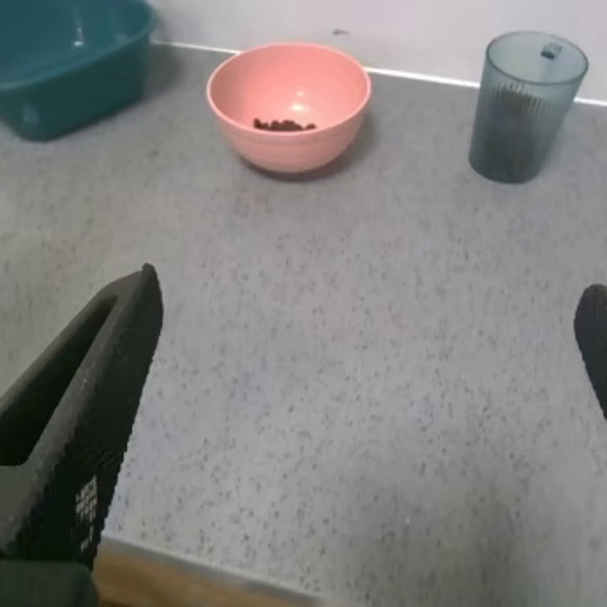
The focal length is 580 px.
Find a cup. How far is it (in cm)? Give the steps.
Location: (526, 106)
Opposite edges: (476, 98), (564, 115)
Span in the image = sqrt((564 - 476)^2 + (115 - 98)^2) = 90 px
True span ≈ 7.6 cm
Depth = focal length * true span / span in the image = 580 * 7.6 / 90 = 49.0 cm
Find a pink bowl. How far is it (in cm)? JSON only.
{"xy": [288, 106], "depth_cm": 58.4}
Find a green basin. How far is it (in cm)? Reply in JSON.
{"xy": [39, 57], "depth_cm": 65.8}
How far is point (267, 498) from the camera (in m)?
0.367
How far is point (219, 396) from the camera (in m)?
0.411
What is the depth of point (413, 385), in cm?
41.5
